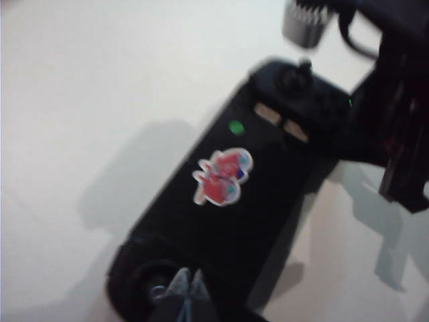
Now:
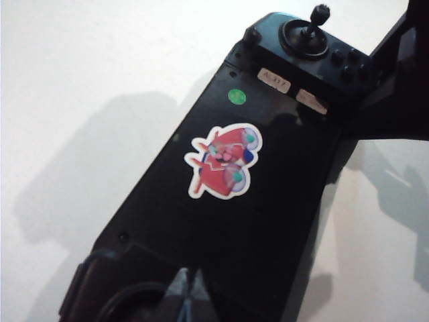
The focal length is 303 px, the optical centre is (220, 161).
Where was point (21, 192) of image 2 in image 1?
[80, 193]
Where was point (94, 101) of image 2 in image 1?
[130, 125]
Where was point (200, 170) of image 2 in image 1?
[203, 183]
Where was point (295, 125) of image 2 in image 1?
[280, 149]
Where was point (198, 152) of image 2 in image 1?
[202, 170]
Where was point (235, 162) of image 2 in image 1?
[229, 178]
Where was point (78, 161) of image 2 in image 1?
[118, 171]
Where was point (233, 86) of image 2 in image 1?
[233, 118]
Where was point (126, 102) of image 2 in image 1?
[153, 125]
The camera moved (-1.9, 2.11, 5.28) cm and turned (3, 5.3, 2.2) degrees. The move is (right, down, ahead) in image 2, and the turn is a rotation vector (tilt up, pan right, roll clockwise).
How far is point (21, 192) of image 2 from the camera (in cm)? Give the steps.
Same point in image 1: (80, 193)
Lens distortion: small
Without the rotation = (80, 193) rotated by (-3, -5.3, -2.2) degrees = (45, 217)
Parallax in y = 217 - 192 = 25 px
Pixels from centre = 217 - 161 = 56 px
Depth = (focal length * move down - pixels from centre * move ahead) / parallax = (303 * 2.11 - 56 * 5.28) / 25 = (639.33 - 295.68) / 25 = 343.65 / 25 = 13.7 cm
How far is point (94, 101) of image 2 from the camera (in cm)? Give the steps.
Same point in image 1: (130, 125)
Lens distortion: small
Without the rotation = (130, 125) rotated by (-3, -5.3, -2.2) degrees = (98, 144)
Parallax in y = 144 - 101 = 43 px
Pixels from centre = 144 - 161 = -17 px
Depth = (focal length * move down - pixels from centre * move ahead) / parallax = (303 * 2.11 - (-17) * 5.28) / 43 = (639.33 - (-89.76)) / 43 = 729.09 / 43 = 17.0 cm
